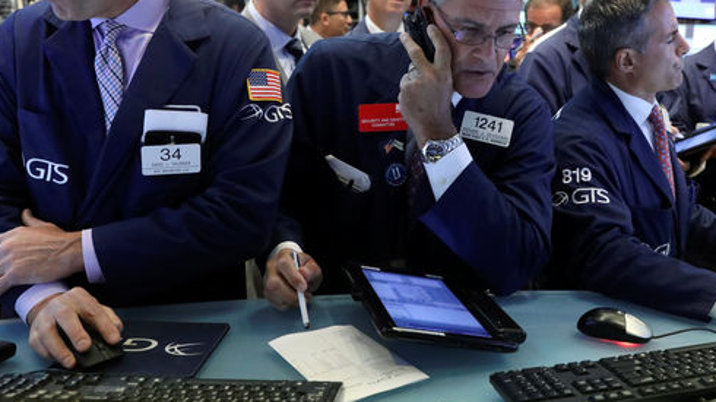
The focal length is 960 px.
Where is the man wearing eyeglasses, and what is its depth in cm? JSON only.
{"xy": [111, 122], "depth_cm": 140.2}
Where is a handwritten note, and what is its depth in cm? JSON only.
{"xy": [347, 361], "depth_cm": 124.3}
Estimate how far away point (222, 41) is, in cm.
147.8
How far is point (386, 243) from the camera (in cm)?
162.2
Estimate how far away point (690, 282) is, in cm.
144.4
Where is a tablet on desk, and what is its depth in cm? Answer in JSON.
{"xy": [433, 310], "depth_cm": 129.6}
